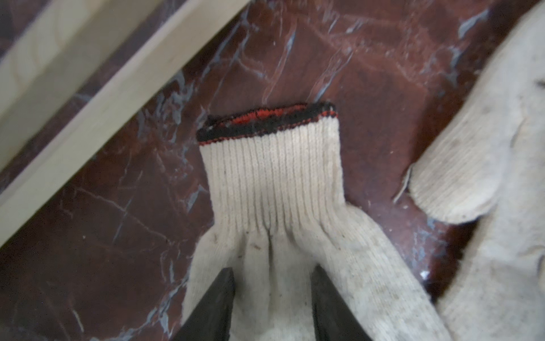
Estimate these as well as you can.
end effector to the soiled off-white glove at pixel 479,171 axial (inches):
0.3
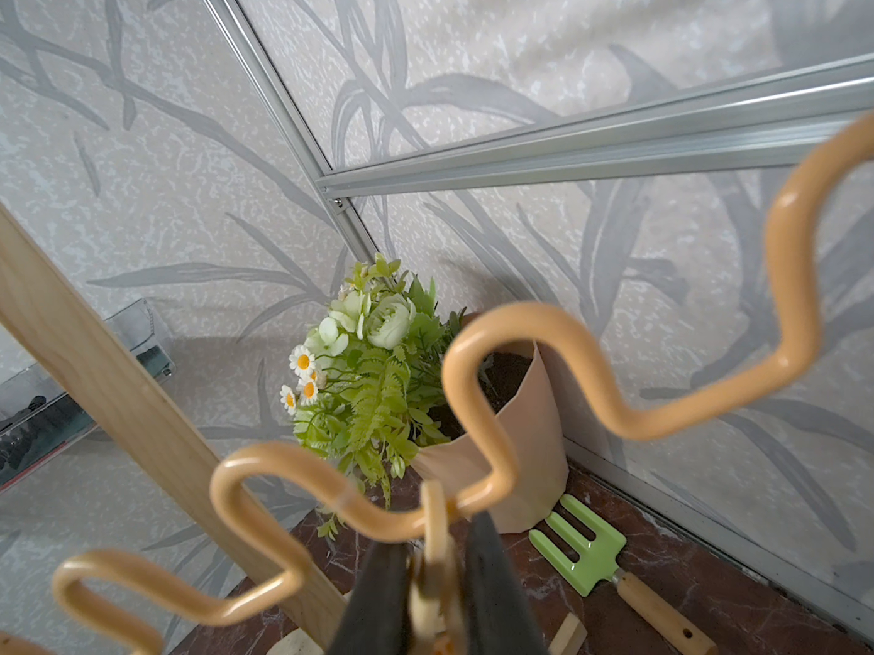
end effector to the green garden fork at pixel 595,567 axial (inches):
7.9
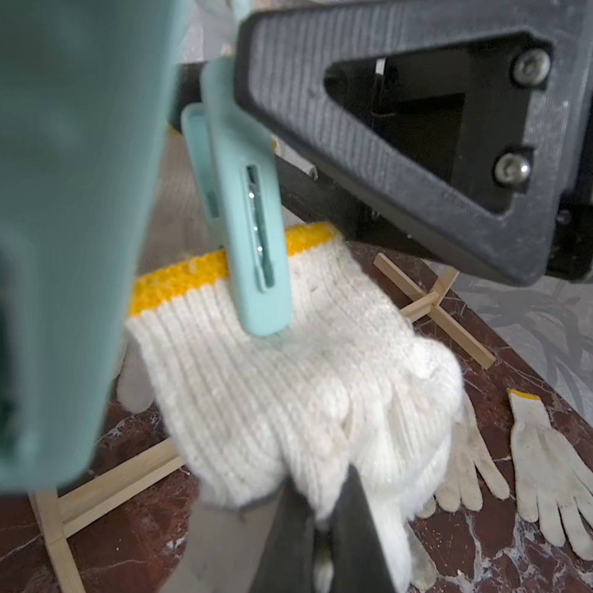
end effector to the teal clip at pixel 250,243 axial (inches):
0.7
